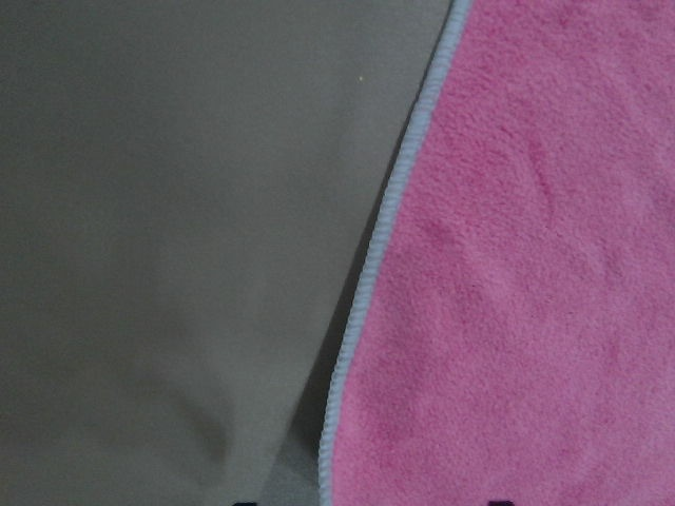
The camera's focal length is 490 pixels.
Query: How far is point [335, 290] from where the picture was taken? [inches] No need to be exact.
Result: Roughly 7 in
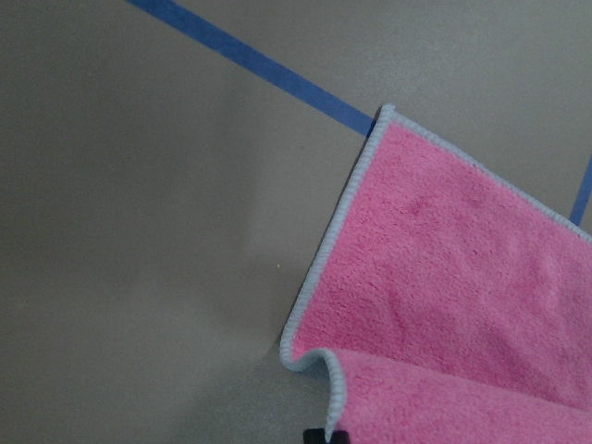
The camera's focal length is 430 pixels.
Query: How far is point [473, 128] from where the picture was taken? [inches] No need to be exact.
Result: Roughly 10 in
